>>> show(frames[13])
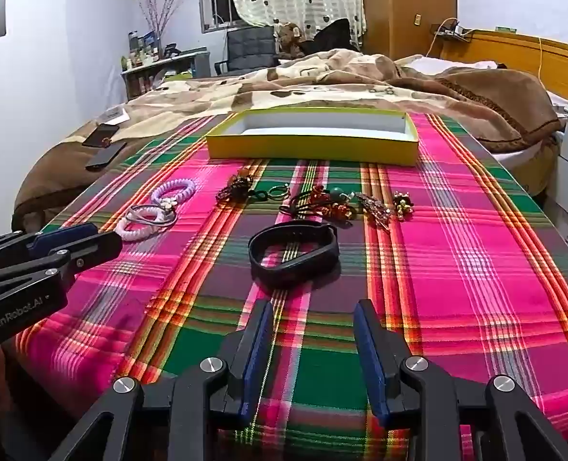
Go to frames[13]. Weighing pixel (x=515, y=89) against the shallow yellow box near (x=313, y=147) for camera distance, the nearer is the shallow yellow box near (x=313, y=147).
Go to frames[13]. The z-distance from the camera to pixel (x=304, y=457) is 11 cm.
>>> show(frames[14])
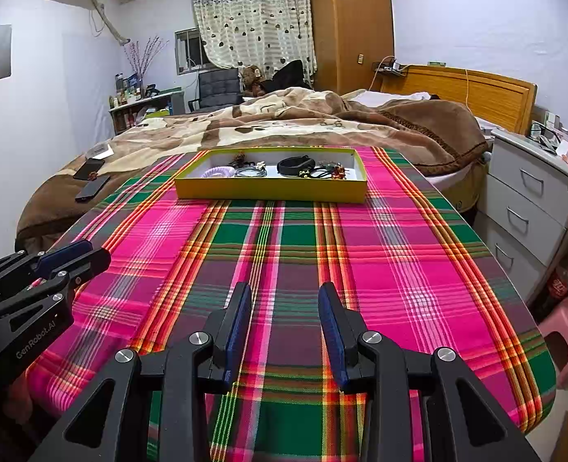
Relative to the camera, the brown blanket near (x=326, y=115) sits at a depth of 116 cm.
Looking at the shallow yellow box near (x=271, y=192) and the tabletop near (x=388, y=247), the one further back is the shallow yellow box.
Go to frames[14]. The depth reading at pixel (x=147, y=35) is 190 cm.
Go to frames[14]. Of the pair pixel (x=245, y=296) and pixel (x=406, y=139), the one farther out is pixel (x=406, y=139).
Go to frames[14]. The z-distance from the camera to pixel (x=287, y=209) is 32 cm.
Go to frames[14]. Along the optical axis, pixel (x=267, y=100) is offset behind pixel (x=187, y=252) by 118 cm.
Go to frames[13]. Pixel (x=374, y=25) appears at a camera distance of 192 cm.
